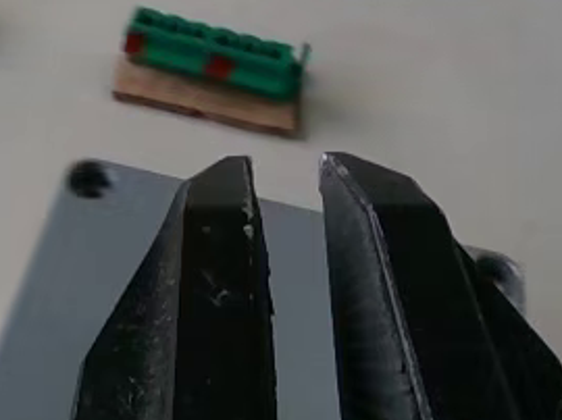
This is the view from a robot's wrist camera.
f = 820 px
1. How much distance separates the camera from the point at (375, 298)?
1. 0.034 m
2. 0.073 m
2
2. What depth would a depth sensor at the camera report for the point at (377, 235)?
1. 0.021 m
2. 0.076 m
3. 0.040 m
2
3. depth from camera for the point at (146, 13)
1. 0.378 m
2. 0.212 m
2
